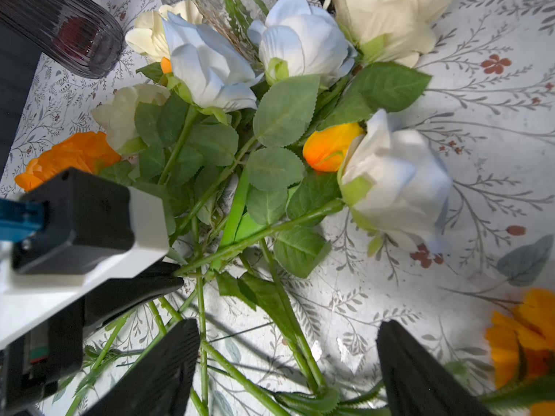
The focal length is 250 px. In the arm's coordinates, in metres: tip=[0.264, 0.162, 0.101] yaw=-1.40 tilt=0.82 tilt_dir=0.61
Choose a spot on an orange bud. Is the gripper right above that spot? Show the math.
Orange bud: pixel (330, 147)
Where the gripper would land: (346, 300)
Gap right in the image: about 0.003 m
Gap up in the image: about 0.097 m
Image right, in the arm's axes = (cos(yaw), sin(yaw)) = (cos(-1.40), sin(-1.40)) = (0.170, -0.985)
Image up, in the arm's axes = (-sin(yaw), cos(yaw)) = (0.985, 0.170)
Move = gap right * image right + gap up * image up = 0.003 * (0.170, -0.985) + 0.097 * (0.985, 0.170) = (0.096, 0.014) m
Target = tip + move = (0.264, 0.162) + (0.096, 0.014) = (0.360, 0.176) m
Length of the move = sqrt(0.096^2 + 0.014^2) = 0.097 m
Lined up (within 0.02 m)? 0.097 >= 0.02, so no
